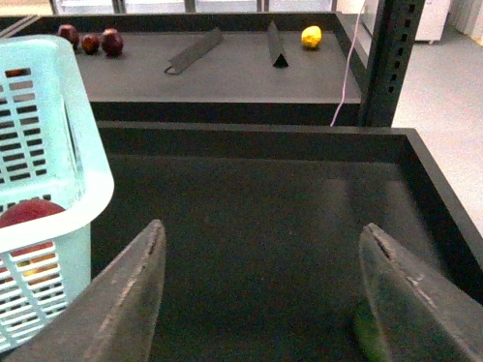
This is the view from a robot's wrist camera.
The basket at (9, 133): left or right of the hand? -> Left
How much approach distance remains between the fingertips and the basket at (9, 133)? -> About 0.324 meters
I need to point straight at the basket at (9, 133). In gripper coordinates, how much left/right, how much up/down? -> 0.270 meters left / 0.140 meters down
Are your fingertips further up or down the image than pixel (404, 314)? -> Up
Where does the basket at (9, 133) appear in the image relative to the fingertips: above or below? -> Above
